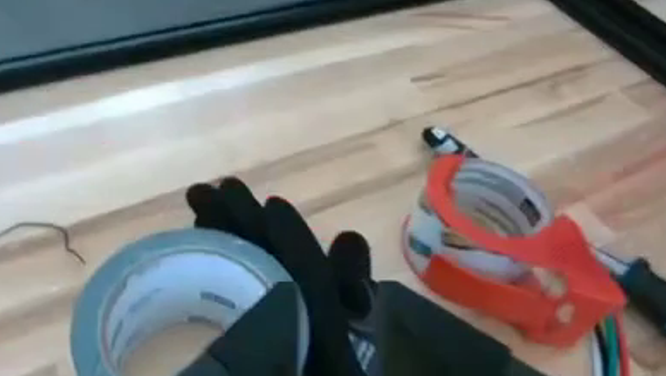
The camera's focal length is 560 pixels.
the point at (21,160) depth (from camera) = 36.6 cm
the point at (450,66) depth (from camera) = 56.0 cm
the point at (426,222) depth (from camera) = 37.0 cm
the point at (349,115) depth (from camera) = 47.7 cm
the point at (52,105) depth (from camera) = 40.6 cm
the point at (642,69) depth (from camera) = 63.2 cm
